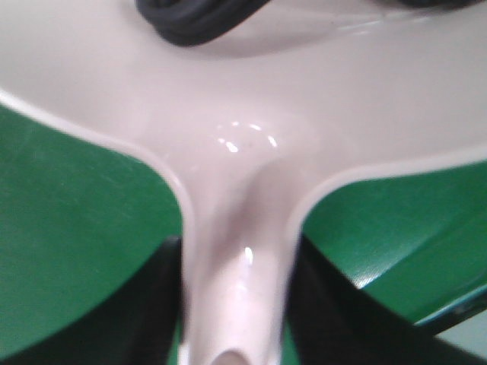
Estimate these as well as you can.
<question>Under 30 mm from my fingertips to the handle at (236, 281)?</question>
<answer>yes</answer>
